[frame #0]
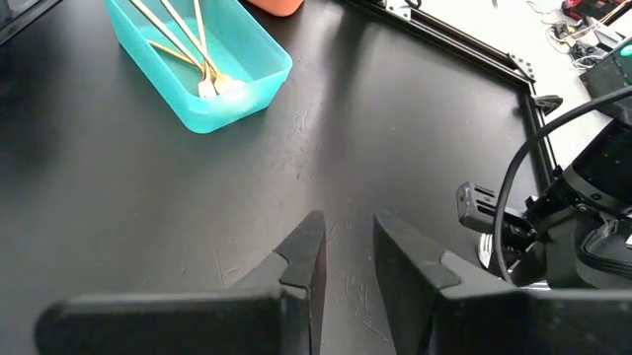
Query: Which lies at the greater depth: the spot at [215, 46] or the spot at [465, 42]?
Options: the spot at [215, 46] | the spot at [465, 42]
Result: the spot at [465, 42]
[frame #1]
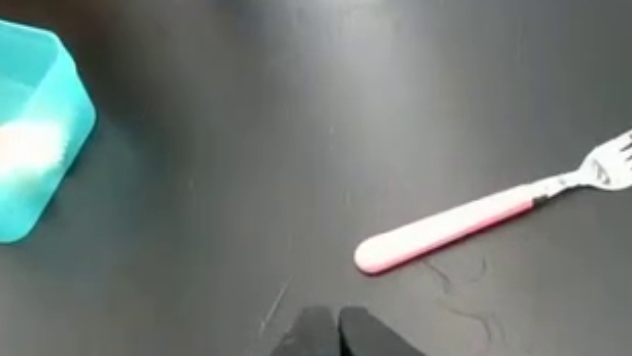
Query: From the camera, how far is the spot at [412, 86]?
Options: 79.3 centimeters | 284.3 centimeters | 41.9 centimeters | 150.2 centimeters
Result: 41.9 centimeters
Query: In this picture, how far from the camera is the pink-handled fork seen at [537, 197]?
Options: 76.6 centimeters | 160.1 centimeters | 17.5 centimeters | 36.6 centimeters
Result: 36.6 centimeters
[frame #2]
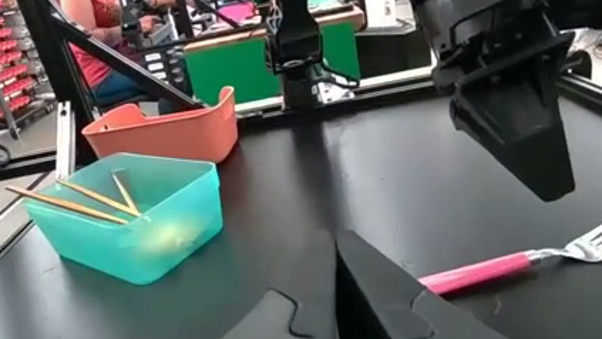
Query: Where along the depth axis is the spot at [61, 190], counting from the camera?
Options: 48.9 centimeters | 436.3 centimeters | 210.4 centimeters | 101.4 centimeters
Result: 48.9 centimeters
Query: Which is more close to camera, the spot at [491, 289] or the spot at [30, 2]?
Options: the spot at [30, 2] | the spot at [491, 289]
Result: the spot at [491, 289]
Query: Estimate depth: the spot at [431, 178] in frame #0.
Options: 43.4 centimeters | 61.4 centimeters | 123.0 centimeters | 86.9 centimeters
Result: 43.4 centimeters
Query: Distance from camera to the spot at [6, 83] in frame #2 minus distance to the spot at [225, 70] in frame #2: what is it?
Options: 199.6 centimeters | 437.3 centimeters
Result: 199.6 centimeters
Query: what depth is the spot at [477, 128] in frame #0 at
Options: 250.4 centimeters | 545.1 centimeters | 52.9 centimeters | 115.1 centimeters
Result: 52.9 centimeters
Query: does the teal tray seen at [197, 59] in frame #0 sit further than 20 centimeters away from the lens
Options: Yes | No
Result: Yes
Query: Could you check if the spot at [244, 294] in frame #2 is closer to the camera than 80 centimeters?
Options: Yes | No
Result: Yes
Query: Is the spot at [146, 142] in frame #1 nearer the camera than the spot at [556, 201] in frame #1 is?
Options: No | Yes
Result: No
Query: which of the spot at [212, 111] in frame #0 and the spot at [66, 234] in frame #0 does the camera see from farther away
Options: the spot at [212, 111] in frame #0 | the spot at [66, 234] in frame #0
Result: the spot at [212, 111] in frame #0
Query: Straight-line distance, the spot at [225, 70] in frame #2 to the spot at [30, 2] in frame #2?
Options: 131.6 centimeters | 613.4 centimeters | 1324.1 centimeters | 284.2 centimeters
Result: 131.6 centimeters
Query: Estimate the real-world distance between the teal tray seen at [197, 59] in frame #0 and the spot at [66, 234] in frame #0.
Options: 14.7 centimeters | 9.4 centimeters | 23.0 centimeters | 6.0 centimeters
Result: 23.0 centimeters
